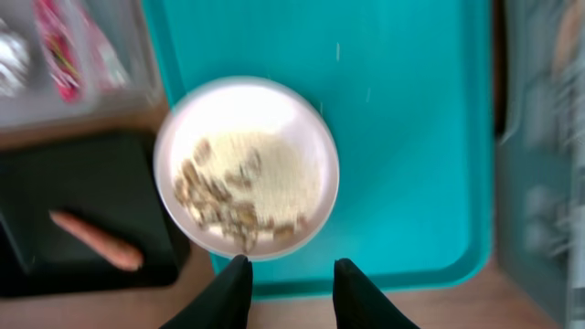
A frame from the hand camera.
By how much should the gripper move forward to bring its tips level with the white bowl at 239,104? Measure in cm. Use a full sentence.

Ignoring sideways offset, the white bowl at 239,104 is ahead of the fingertips along the gripper's axis by 21.5 cm.

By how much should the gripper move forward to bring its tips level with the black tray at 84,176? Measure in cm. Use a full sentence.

Ignoring sideways offset, the black tray at 84,176 is ahead of the fingertips along the gripper's axis by 24.4 cm.

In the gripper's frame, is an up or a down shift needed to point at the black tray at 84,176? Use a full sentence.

In gripper coordinates, the vertical direction toward the black tray at 84,176 is down.

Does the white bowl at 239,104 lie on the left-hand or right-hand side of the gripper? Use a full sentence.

For alignment with the white bowl at 239,104, the direction of travel is left.

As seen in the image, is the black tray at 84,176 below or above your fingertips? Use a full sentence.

The black tray at 84,176 appears above the fingertips in the image.

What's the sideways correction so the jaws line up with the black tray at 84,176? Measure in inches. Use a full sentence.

I need to move sideways to line up with the black tray at 84,176, and the move is 10.0 in left.

